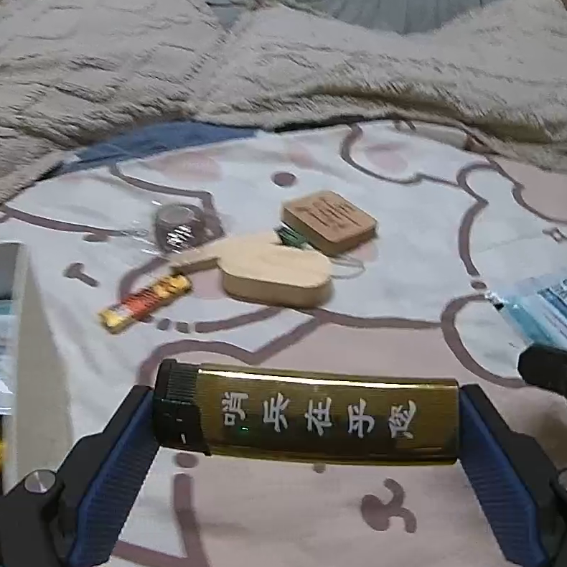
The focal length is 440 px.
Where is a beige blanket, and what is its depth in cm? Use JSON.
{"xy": [117, 44], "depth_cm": 54.9}
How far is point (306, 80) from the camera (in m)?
0.549
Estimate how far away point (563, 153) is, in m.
0.534
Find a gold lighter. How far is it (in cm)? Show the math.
Pixel: (208, 410)
Endpoints: (303, 460), (309, 372)
Size in pixels = √((309 − 303)² + (460 − 372)²) = 88 px
True size ≈ 2.3 cm
Depth = focal length × true size ÷ size in pixels = 440 × 2.3 ÷ 88 = 11.5 cm
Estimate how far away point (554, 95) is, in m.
0.529
